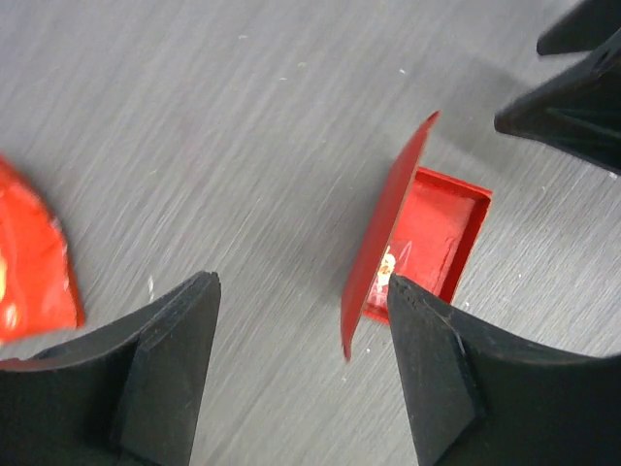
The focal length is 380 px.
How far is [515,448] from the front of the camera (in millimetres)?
63

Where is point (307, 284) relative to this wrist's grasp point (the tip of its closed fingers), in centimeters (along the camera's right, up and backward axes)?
(-0.1, -2.7, -19.7)

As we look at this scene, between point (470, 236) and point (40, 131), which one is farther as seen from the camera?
point (40, 131)

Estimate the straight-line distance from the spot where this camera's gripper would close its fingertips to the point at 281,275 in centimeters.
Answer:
20.2

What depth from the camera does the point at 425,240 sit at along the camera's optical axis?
329mm

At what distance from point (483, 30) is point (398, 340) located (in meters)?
0.31

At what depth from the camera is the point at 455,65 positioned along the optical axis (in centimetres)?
32.8

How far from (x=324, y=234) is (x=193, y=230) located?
0.409ft

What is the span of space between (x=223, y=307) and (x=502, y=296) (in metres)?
0.25

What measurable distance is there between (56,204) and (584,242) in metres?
0.49

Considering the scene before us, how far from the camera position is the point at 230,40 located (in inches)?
14.03

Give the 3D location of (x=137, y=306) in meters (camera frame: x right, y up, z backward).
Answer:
(-0.169, -0.069, -0.369)

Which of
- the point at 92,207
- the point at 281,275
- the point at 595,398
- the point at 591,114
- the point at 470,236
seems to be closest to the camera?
the point at 595,398

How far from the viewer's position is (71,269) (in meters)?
0.37

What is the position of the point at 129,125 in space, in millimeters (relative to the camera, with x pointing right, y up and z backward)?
(-178, 107, -370)

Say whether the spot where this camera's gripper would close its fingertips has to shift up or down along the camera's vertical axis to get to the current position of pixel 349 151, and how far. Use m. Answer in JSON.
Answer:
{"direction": "up", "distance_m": 0.092}

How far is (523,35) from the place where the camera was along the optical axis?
32.0 cm

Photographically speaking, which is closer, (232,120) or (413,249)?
(413,249)

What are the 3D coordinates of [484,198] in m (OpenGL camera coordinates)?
(0.143, 0.030, -0.314)

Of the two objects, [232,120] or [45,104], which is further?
[45,104]

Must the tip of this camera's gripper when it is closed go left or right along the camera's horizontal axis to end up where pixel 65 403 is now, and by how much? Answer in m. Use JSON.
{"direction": "left", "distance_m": 0.032}

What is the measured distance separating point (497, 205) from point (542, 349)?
279 millimetres

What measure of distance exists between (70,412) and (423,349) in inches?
3.13

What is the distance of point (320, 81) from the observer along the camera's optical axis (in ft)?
1.13

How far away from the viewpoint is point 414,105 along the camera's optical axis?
333 mm

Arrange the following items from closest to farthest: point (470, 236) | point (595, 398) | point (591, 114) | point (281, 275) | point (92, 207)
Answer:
point (595, 398)
point (591, 114)
point (470, 236)
point (281, 275)
point (92, 207)

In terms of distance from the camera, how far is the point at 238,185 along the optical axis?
0.35 m
